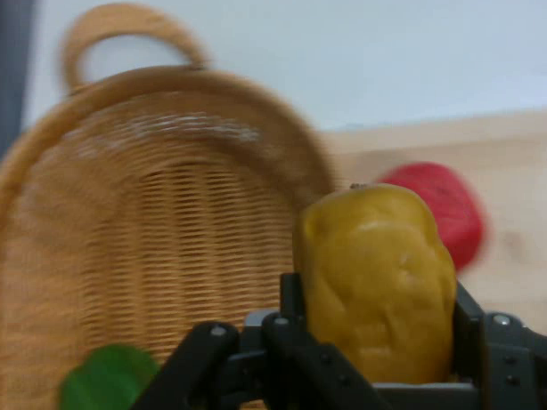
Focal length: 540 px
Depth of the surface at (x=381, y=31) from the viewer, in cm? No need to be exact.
~45 cm
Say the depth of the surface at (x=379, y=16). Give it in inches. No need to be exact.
~18 in
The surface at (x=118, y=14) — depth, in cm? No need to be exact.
~36 cm
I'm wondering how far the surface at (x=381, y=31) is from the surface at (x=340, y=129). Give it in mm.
~93 mm
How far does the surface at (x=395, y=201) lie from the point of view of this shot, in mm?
~158 mm
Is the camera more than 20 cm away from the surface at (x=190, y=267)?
Yes
